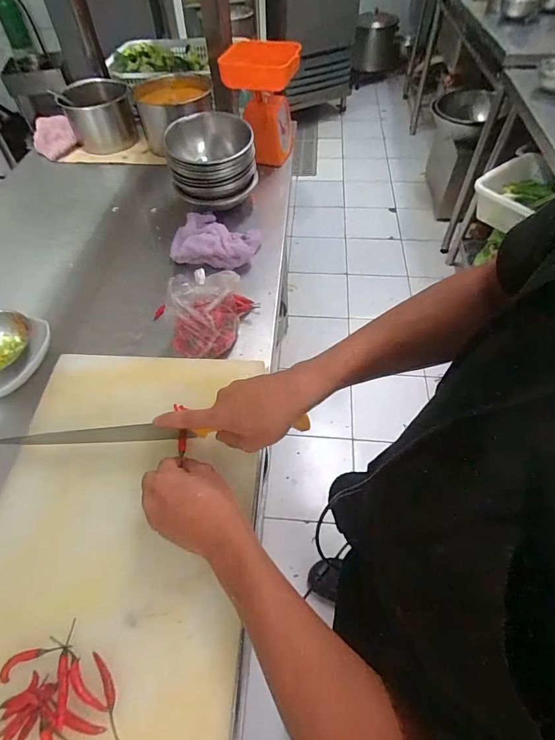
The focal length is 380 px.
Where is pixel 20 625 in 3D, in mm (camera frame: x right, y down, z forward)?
(-242, 239, 365)

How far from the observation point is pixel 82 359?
1.746ft

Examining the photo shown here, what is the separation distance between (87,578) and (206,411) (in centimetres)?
20.5

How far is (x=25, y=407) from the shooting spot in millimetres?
552

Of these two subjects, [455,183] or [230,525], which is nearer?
[230,525]

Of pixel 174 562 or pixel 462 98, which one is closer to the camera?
pixel 174 562

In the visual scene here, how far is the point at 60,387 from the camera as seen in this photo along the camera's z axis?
51.6 cm

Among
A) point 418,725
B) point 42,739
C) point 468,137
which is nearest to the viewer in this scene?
point 418,725

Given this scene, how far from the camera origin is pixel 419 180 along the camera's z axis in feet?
7.723

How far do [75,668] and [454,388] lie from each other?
1.423 feet

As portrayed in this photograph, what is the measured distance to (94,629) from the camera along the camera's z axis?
1.213ft

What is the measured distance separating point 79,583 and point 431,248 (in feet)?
7.260

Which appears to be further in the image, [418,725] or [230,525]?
[230,525]

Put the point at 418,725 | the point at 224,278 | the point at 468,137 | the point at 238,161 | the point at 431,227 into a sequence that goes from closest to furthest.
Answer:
the point at 418,725 → the point at 224,278 → the point at 238,161 → the point at 468,137 → the point at 431,227

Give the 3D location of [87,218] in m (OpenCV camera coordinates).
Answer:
(-0.435, -0.351, 0.860)

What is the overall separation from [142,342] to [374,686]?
529 mm

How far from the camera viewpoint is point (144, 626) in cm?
37.4

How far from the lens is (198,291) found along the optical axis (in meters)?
0.557

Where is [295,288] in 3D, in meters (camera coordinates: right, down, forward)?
(0.091, -0.413, 1.889)

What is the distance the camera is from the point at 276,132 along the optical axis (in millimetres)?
896

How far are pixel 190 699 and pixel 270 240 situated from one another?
2.285 ft

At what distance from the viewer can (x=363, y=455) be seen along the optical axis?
4.659ft

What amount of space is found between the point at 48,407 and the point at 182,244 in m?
0.367
